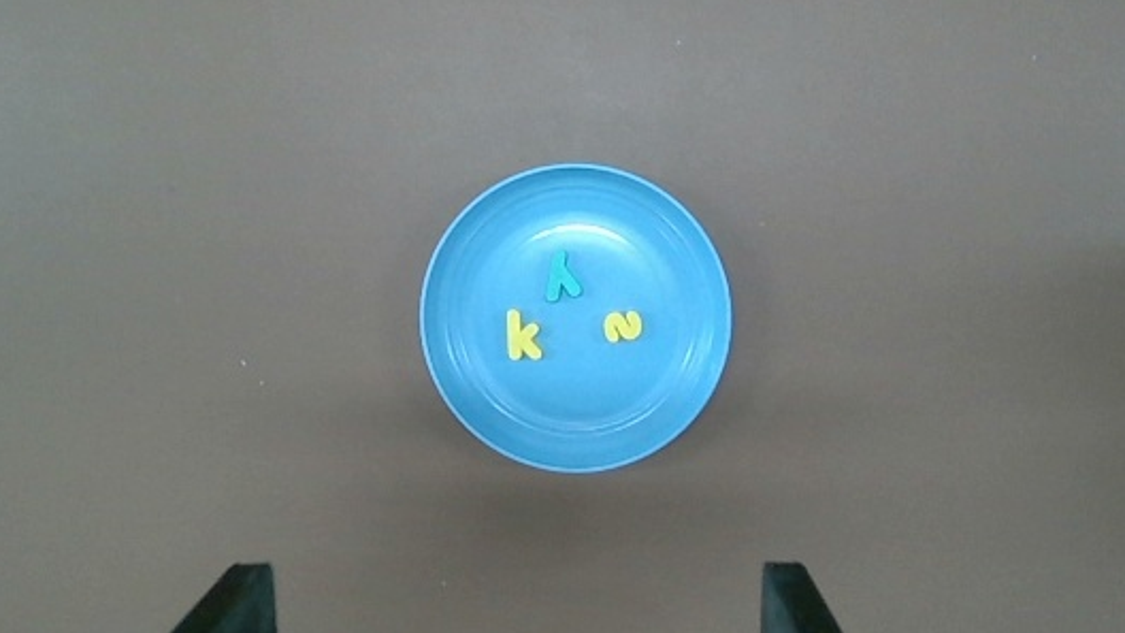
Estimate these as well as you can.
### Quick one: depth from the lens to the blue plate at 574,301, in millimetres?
around 543 mm

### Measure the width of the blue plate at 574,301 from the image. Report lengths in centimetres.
around 19.6 cm

